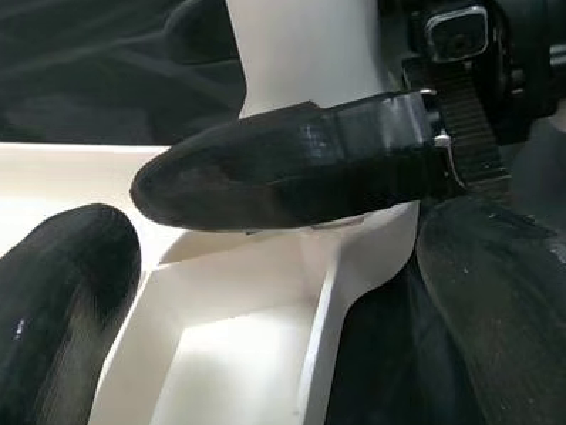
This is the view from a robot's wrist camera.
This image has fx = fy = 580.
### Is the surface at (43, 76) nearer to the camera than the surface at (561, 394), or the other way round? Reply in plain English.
Between the surface at (561, 394) and the surface at (43, 76), the one that comes first in depth is the surface at (561, 394).

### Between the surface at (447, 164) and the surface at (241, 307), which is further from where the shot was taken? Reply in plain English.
From the camera's viewpoint, the farther of the surface at (241, 307) and the surface at (447, 164) is the surface at (241, 307).

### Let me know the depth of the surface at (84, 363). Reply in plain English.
Relative to the camera, the surface at (84, 363) sits at a depth of 72 mm.

